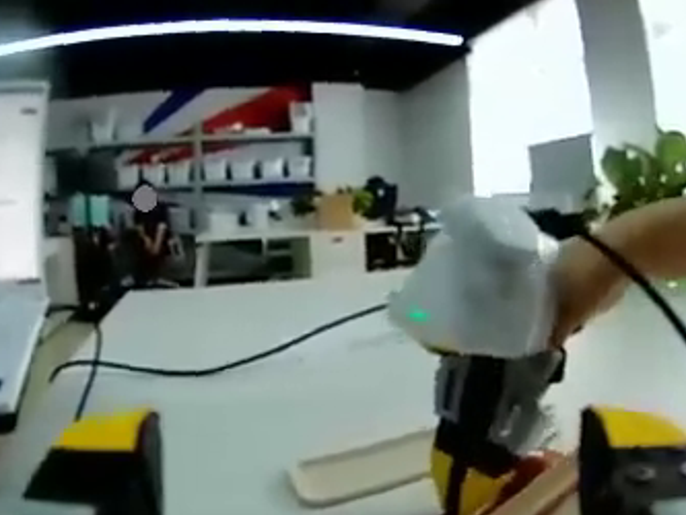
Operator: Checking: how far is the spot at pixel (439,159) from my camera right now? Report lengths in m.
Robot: 4.568m
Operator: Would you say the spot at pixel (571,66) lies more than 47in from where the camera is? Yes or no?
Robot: yes
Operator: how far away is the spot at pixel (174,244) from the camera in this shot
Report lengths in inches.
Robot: 159.6in
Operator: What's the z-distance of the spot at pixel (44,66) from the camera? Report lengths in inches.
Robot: 139.6in
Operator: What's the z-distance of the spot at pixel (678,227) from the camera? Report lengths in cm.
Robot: 17.9cm
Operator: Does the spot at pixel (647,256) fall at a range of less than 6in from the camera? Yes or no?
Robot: no
